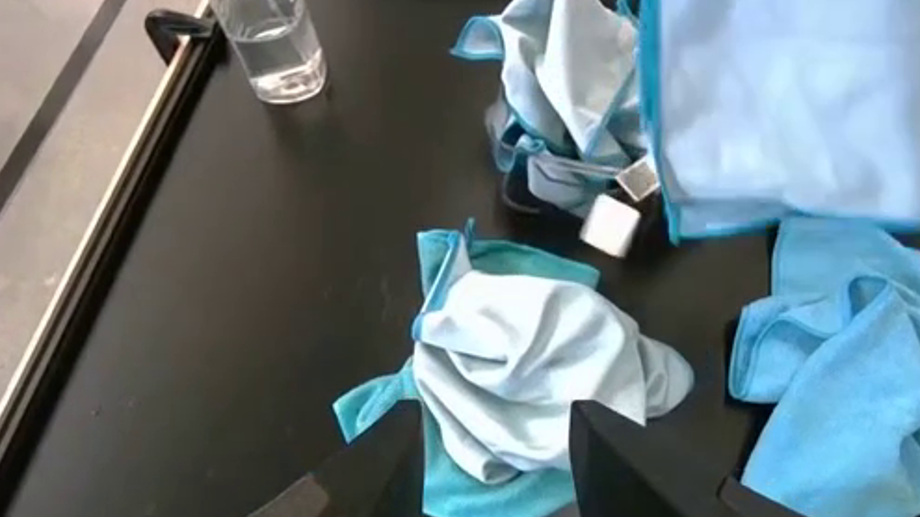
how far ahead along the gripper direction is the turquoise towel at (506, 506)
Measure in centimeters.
28.4
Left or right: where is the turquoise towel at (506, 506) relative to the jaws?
right
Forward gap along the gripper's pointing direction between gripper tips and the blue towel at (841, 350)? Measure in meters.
0.309
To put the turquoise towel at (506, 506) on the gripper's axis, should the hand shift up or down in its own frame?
down
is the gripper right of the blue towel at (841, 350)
no
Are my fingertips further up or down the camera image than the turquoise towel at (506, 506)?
up
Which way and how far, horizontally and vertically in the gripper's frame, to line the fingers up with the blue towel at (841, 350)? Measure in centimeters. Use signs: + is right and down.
(28.0, 11.4)
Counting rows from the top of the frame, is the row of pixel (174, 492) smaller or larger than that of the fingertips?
larger
